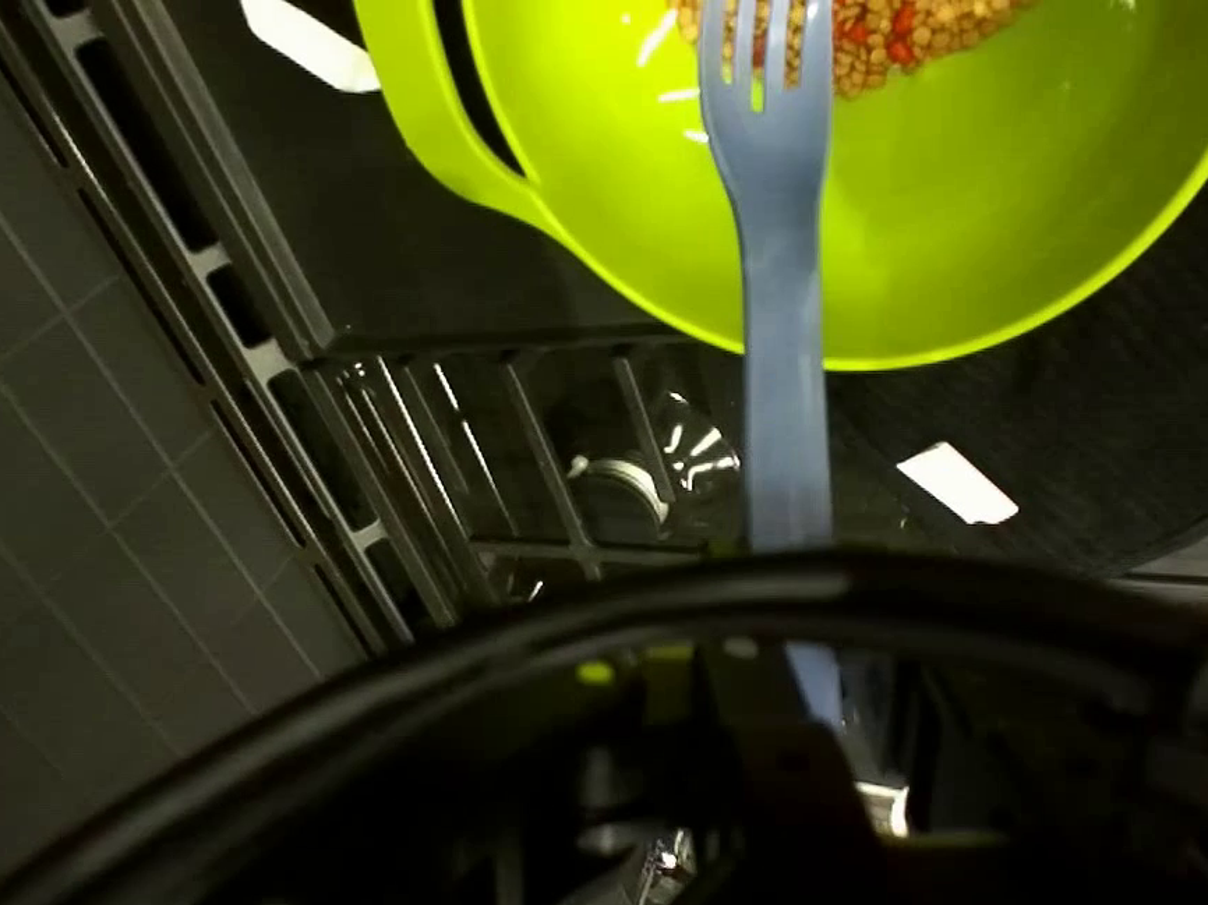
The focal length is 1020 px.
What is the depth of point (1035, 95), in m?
0.29
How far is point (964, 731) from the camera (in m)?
0.13
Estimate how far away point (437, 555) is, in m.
0.61
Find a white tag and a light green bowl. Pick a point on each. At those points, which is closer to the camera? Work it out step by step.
White tag: at (938, 469), depth ≈ 39.7 cm
Light green bowl: at (1025, 158), depth ≈ 28.7 cm
Compare the depths: 28.7 < 39.7
Answer: light green bowl
